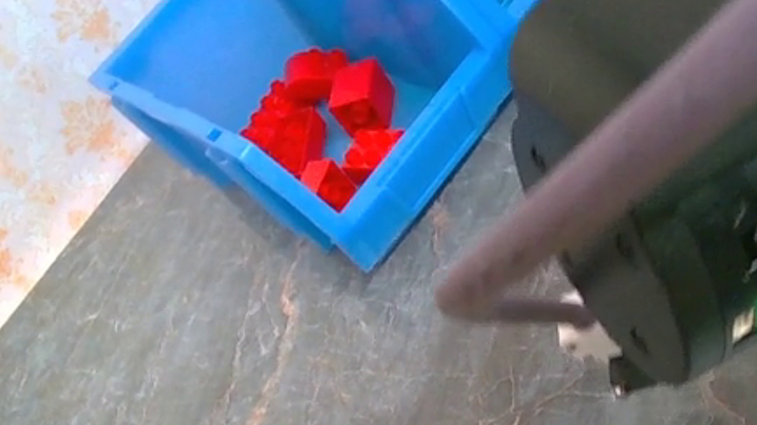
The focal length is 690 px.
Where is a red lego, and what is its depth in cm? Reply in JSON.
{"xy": [362, 100], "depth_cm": 45.9}
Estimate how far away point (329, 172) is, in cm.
43.9
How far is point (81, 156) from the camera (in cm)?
60.5
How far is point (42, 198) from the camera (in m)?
0.591
